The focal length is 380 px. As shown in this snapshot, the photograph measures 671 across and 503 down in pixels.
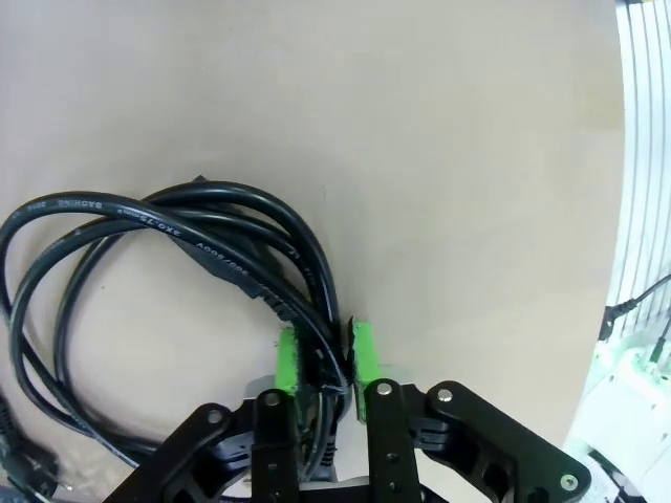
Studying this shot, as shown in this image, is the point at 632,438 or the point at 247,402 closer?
the point at 247,402

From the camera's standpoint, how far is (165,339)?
0.489 ft

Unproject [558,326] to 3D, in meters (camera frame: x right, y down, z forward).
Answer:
(0.121, 0.038, 0.182)

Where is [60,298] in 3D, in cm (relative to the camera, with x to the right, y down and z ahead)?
(-12.2, 1.8, 13.5)

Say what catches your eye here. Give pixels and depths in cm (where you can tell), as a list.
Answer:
- worktop (452, 157): 14.2 cm
- coiled black cable (156, 225)

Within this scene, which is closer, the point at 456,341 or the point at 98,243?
the point at 98,243

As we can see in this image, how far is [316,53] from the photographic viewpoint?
12.1 cm

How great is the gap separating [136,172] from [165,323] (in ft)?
0.206

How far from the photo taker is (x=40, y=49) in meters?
0.100

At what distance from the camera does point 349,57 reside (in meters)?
0.123

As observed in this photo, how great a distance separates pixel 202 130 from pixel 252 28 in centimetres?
4.1

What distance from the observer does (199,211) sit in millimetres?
123

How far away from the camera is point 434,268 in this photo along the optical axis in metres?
0.157

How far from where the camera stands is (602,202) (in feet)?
0.527

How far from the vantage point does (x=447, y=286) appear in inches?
6.34

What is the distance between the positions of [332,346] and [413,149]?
8.2 cm

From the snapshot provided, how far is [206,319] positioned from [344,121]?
95mm

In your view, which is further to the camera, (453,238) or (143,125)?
(453,238)
